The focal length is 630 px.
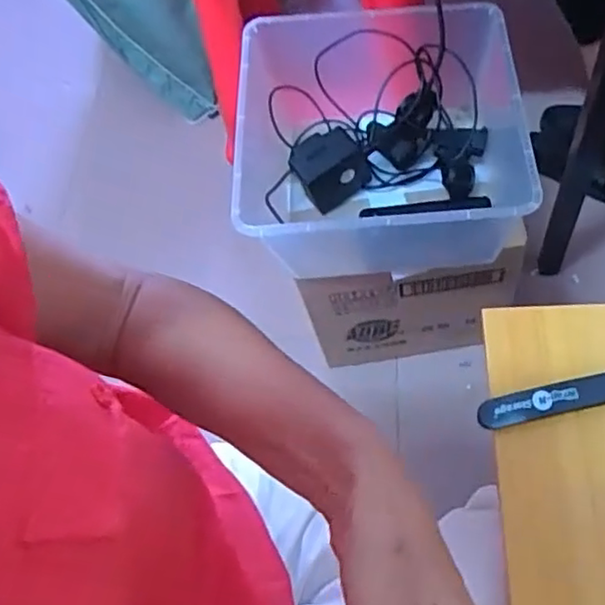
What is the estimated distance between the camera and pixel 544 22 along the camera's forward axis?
58.49 inches

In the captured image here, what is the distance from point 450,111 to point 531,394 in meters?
0.53

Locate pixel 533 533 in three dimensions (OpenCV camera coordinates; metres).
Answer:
(0.147, 0.146, 0.386)

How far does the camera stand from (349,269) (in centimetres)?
74.6

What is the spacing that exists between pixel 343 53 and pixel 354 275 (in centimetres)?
27.4

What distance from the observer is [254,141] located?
83.0 centimetres

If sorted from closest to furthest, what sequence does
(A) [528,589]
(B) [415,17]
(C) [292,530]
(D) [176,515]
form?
(D) [176,515], (A) [528,589], (C) [292,530], (B) [415,17]

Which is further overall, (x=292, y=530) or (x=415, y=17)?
(x=415, y=17)

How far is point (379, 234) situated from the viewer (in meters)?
0.76

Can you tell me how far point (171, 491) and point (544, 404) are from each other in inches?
9.26

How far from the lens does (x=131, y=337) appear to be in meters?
0.34

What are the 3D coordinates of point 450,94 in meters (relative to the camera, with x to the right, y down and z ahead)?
(0.195, -0.272, 0.794)

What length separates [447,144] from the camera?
76.4cm

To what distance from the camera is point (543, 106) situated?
1169 mm

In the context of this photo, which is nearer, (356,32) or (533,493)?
(533,493)

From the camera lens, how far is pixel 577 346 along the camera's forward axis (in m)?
0.42

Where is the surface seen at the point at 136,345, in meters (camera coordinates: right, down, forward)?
(-0.082, 0.021, 0.346)

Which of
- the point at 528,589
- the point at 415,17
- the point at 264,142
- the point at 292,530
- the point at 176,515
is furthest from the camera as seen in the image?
the point at 264,142

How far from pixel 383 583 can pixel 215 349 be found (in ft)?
0.48

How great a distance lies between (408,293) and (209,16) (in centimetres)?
56.9

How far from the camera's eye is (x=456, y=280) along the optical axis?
77.9 centimetres

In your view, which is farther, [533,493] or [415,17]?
[415,17]

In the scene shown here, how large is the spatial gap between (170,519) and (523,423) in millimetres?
225
